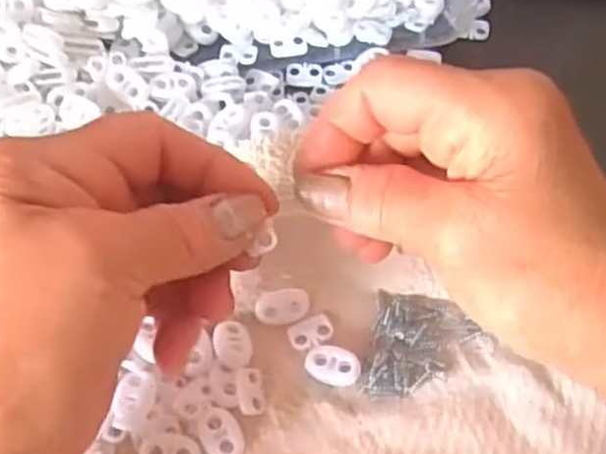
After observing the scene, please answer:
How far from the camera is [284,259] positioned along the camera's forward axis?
0.327 m

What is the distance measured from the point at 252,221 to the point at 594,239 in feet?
0.341

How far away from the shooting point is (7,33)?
1.223 ft

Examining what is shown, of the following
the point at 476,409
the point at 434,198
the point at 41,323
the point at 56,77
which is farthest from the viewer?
the point at 56,77

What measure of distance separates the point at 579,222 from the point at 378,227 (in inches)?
2.42

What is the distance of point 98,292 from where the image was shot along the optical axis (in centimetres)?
20.4

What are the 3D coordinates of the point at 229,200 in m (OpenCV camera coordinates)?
(-0.023, -0.008, 0.246)

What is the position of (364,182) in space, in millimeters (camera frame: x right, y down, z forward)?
(20, -14, 247)

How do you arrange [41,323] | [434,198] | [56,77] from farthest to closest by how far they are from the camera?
1. [56,77]
2. [434,198]
3. [41,323]

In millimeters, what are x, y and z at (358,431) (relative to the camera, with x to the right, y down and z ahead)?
(22, 80, 298)

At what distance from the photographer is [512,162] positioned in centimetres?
20.6

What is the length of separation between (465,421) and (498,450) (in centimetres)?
1.6

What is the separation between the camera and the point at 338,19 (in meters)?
0.390

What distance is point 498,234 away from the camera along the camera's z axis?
20.6 cm

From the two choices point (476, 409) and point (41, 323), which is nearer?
point (41, 323)

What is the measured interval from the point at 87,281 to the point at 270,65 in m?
0.218

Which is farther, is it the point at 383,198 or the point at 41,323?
the point at 383,198

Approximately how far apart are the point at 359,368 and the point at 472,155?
12.2 centimetres

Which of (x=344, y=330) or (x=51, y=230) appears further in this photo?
(x=344, y=330)

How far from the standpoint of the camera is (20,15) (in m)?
0.378

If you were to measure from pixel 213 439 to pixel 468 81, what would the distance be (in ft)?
0.543

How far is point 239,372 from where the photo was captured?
0.305 metres

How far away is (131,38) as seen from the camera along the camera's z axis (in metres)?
0.391
